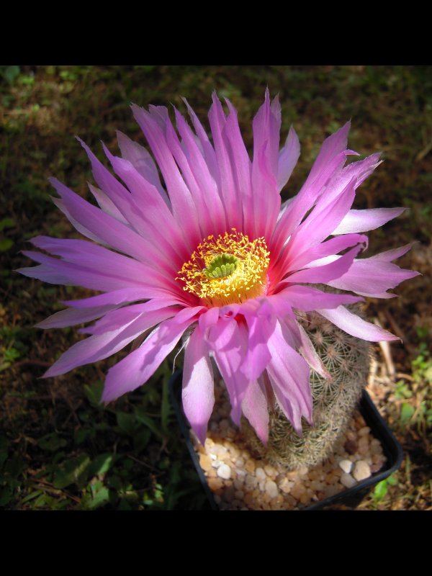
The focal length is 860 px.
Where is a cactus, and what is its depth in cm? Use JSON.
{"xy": [324, 399], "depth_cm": 26.6}
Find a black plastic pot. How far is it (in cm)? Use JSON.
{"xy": [335, 500], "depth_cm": 29.2}
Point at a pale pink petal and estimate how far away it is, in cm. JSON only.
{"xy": [83, 276], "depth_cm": 22.4}
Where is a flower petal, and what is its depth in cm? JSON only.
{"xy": [106, 343], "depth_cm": 22.5}
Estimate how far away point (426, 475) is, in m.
0.335
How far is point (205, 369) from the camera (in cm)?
22.5
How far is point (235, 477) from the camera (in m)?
0.311
